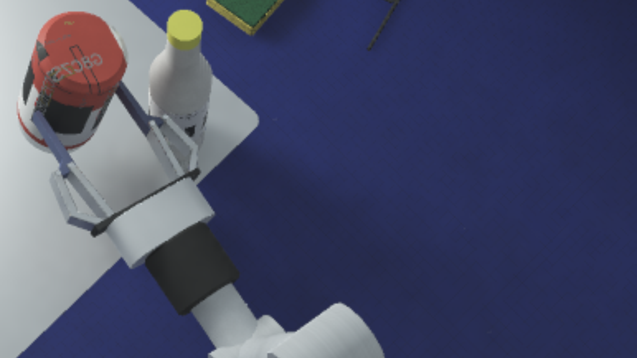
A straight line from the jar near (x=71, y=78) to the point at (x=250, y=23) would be 31 cm long.
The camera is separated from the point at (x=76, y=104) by 86 cm.
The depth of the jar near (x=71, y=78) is 84 cm.
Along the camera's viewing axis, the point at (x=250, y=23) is 111 cm out.
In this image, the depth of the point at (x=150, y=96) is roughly 96 cm.
